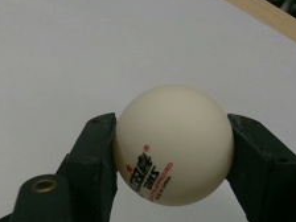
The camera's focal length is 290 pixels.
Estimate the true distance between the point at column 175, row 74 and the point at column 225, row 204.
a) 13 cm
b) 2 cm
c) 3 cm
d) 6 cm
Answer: a) 13 cm
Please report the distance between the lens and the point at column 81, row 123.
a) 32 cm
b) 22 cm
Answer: b) 22 cm
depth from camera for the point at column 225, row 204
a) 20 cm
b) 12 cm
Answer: a) 20 cm
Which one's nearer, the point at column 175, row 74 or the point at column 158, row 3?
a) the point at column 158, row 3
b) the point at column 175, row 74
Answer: b) the point at column 175, row 74
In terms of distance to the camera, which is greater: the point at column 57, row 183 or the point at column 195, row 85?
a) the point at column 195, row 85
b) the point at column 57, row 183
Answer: a) the point at column 195, row 85
